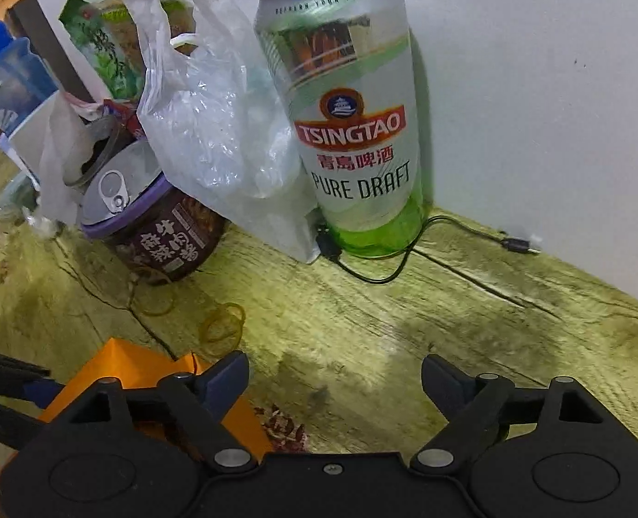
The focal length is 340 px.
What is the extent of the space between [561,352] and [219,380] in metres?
0.16

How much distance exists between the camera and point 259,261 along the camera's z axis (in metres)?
0.23

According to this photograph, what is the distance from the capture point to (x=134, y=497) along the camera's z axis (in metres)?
0.04

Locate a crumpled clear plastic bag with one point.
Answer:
[213, 136]

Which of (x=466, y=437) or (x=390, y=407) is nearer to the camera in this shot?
(x=466, y=437)

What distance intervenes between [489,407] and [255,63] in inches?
6.61

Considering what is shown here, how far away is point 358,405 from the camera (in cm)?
15.9

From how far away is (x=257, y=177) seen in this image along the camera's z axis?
0.555 feet

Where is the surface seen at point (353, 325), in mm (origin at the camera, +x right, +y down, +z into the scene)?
(18, 36, 184)

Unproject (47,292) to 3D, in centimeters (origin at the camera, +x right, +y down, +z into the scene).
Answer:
(-29.0, 3.1, 28.3)

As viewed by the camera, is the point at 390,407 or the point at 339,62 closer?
the point at 339,62

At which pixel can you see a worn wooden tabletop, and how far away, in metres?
[495, 320], 0.164 metres

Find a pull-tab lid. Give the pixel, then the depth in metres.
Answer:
(138, 172), 0.194 metres

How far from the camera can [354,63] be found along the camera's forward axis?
0.12 meters

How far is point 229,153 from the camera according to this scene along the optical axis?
0.16 m

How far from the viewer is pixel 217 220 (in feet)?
0.81

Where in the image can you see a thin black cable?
(407, 256)

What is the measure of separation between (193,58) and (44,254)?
347mm

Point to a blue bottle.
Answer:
[1,76]

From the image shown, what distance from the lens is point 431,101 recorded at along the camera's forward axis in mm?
175

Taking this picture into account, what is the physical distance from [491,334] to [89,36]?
0.55m

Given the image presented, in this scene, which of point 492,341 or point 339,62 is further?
point 492,341
